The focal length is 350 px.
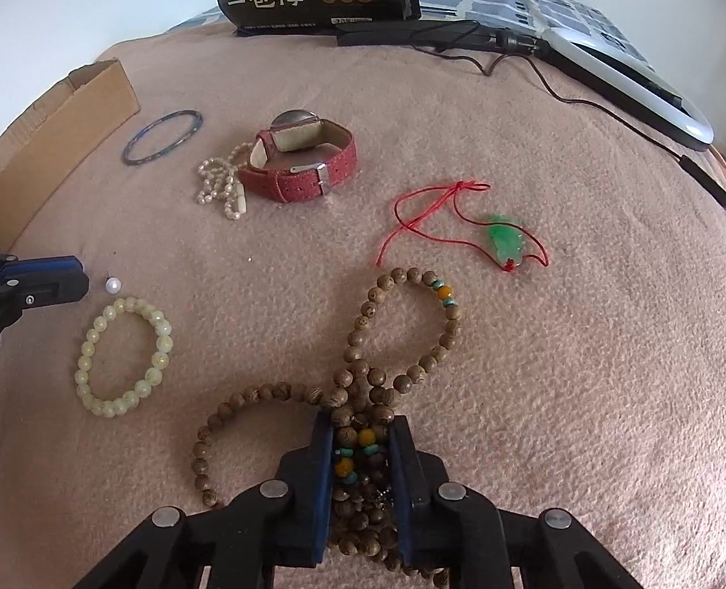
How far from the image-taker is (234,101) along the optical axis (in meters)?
0.243

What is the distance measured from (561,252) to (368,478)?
0.138 meters

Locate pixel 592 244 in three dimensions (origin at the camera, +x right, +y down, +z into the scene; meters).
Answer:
(0.123, -0.030, 0.160)

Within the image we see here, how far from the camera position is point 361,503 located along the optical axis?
0.104m

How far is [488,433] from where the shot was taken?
0.116 meters

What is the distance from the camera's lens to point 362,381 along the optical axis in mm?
124

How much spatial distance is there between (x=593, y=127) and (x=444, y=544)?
30.8 cm

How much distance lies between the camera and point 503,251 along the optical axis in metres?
0.156

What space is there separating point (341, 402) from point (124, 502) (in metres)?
0.106

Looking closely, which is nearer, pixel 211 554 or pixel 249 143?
pixel 211 554

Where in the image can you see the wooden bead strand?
[365,386]

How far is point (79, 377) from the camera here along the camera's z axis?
0.127 metres

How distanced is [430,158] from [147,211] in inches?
6.74

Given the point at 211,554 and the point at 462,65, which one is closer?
the point at 211,554

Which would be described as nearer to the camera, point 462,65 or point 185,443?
point 185,443

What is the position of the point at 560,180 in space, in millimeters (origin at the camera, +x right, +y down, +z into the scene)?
(120, -73, 184)

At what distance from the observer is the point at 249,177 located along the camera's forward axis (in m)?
0.172

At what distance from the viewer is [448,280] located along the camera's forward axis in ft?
0.486
